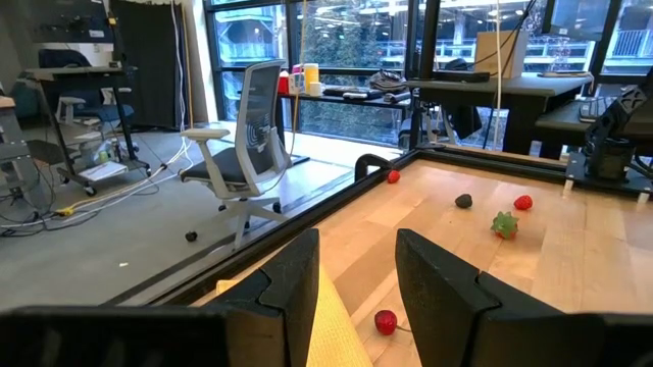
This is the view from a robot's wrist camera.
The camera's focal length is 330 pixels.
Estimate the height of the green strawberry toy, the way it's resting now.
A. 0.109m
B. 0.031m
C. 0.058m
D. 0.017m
B
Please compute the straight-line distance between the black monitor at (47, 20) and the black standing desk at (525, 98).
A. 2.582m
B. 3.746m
B
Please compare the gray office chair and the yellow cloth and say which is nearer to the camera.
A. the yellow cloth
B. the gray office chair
A
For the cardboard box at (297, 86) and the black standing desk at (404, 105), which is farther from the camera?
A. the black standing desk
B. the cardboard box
B
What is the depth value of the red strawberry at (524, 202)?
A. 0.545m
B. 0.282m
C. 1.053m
A
